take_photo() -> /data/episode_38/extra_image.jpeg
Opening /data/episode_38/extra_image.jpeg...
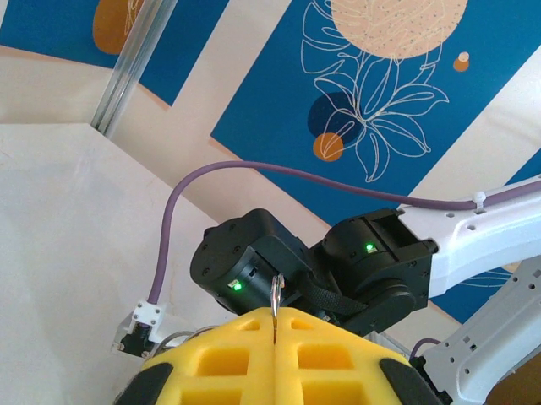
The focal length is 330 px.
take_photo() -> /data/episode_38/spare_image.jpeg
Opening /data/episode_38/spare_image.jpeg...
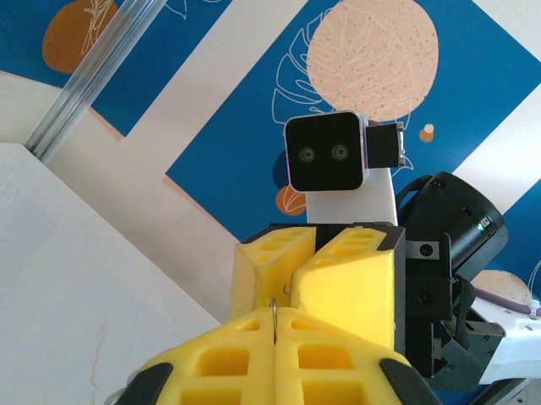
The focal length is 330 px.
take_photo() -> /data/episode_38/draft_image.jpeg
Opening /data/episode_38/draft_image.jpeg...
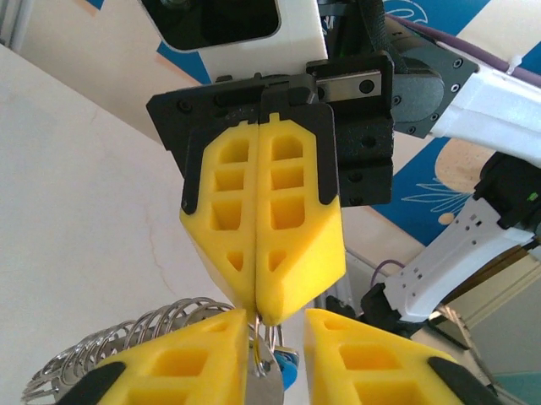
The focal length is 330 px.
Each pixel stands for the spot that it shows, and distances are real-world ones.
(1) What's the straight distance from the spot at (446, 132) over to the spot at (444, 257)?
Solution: Approx. 0.247 m.
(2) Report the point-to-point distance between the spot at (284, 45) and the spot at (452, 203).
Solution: Approx. 0.767 m.
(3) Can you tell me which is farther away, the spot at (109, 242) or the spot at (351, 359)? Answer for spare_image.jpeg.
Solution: The spot at (109, 242).
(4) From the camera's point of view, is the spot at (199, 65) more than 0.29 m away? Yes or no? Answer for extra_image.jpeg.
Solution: Yes.
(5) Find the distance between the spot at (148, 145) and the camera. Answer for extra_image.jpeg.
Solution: Approx. 0.784 m.
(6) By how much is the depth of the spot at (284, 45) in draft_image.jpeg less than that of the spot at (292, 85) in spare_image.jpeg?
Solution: 0.502 m.
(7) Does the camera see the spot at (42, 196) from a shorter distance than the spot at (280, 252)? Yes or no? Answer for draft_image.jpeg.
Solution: No.
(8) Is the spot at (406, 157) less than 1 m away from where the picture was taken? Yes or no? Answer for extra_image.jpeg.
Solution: Yes.
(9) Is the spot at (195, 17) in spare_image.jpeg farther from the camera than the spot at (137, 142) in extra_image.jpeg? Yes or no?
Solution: No.
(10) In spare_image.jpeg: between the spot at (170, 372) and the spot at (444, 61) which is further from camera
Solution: The spot at (444, 61).
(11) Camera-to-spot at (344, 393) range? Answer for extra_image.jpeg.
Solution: Approx. 0.060 m.
